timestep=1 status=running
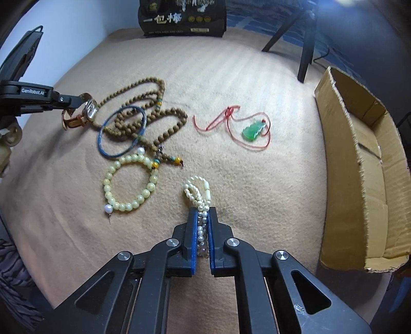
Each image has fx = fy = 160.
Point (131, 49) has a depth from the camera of 28.7cm.
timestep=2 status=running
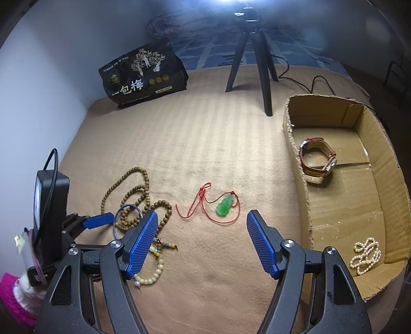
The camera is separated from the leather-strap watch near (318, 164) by 17.8cm.
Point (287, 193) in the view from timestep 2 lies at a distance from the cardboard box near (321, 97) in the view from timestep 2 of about 15.5cm.
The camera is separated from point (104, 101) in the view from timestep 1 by 19.8cm.
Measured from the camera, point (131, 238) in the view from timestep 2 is 7.8cm away.
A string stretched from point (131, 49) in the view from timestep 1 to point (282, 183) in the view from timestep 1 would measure 44.2cm.
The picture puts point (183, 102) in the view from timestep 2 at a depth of 34.1cm.
